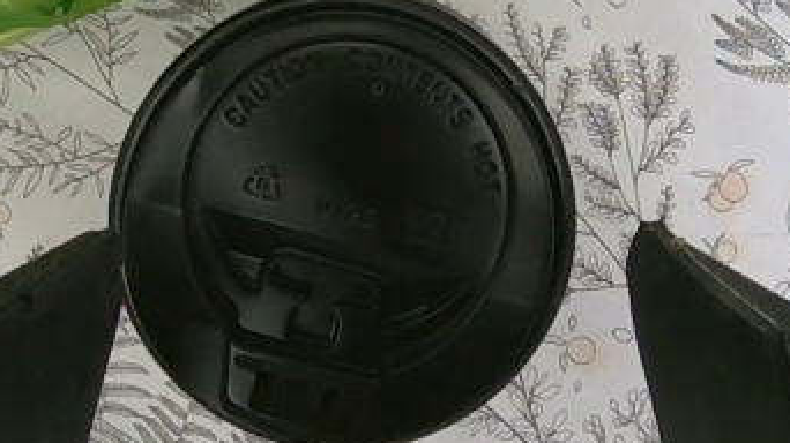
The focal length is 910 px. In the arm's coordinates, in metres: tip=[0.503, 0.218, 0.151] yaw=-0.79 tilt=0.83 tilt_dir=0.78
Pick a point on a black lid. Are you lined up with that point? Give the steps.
Black lid: at (347, 215)
Spot straight below the gripper: (375, 235)
Gap right in the picture ~ -0.005 m
Gap up in the picture ~ 0.004 m
Picture right, in the arm's axes = (cos(yaw), sin(yaw)) = (cos(-0.79), sin(-0.79)) = (0.704, -0.710)
Picture up, in the arm's axes = (-sin(yaw), cos(yaw)) = (0.710, 0.704)
Move = gap right * picture right + gap up * picture up = -0.005 * (0.704, -0.710) + 0.004 * (0.710, 0.704) = (-0.001, 0.006) m
New position = tip + move = (0.503, 0.218) + (-0.001, 0.006) = (0.502, 0.224) m
Distance to move = sqrt((-0.001)**2 + 0.006**2) = 0.006 m
Lined up (within 0.02 m)? 0.006 < 0.02, so yes
